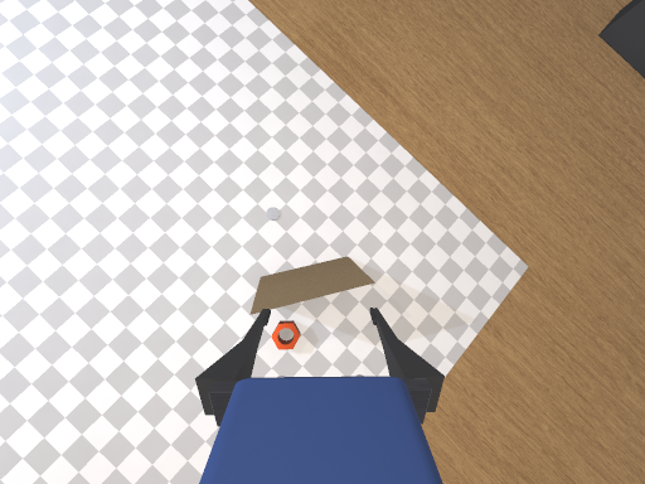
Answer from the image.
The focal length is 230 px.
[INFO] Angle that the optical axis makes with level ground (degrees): 81 deg
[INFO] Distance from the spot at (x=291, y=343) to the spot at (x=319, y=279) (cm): 10 cm
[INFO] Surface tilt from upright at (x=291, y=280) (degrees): 19 deg
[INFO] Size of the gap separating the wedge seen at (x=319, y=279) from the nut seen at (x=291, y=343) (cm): 3 cm
